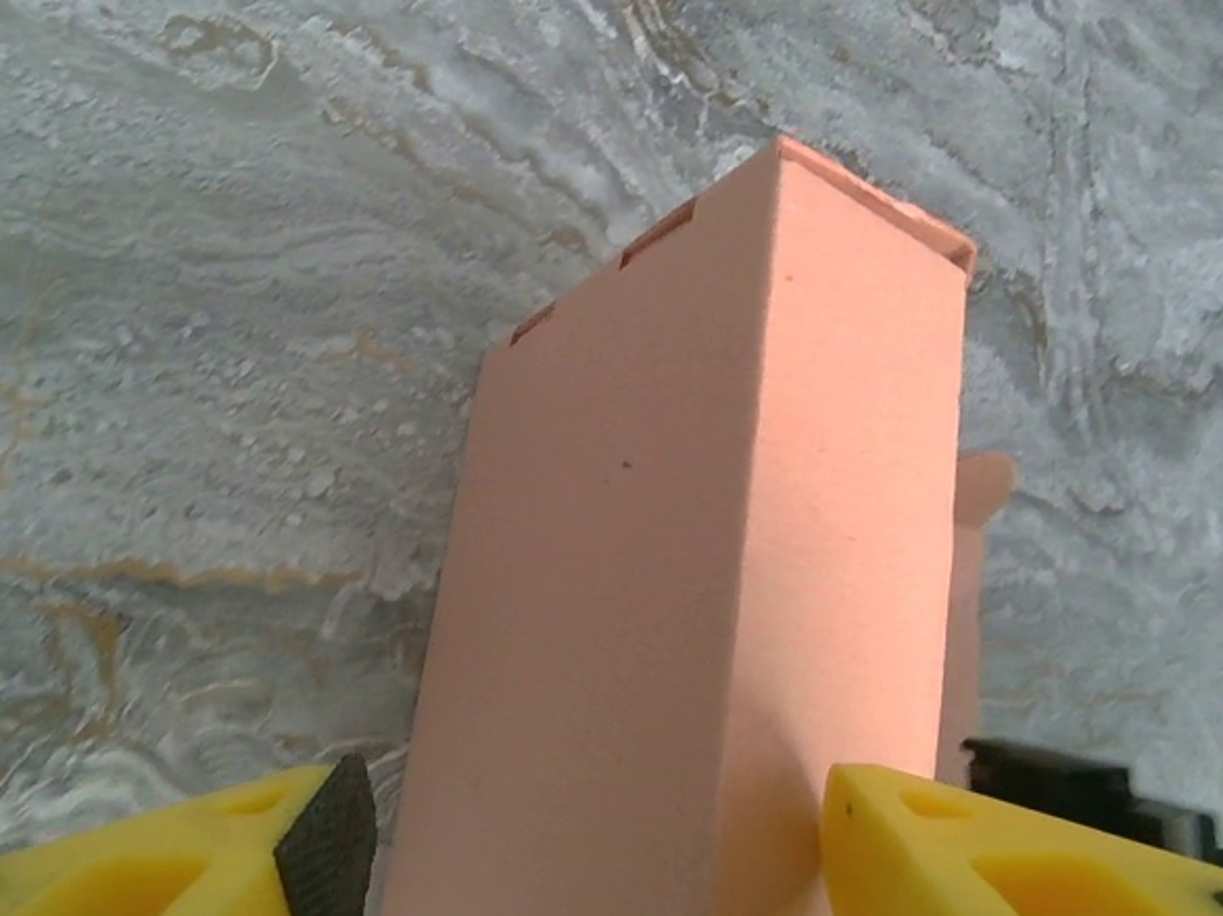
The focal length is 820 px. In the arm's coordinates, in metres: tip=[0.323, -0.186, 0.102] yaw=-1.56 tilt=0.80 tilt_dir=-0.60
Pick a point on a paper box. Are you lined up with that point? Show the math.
Paper box: at (735, 587)
Where the gripper would land, going straight down: (370, 741)
Gap right in the picture ~ 0.011 m
Gap up in the picture ~ 0.025 m
Picture right, in the arm's axes = (cos(yaw), sin(yaw)) = (cos(-1.56), sin(-1.56)) = (0.011, -1.000)
Picture up, in the arm's axes = (-sin(yaw), cos(yaw)) = (1.000, 0.011)
Move = gap right * picture right + gap up * picture up = 0.011 * (0.011, -1.000) + 0.025 * (1.000, 0.011) = (0.025, -0.011) m
Goal = tip + move = (0.323, -0.186) + (0.025, -0.011) = (0.348, -0.197) m
Length of the move = sqrt(0.025**2 + (-0.011)**2) = 0.027 m
Lined up (within 0.02 m)? 0.027 >= 0.02, so no
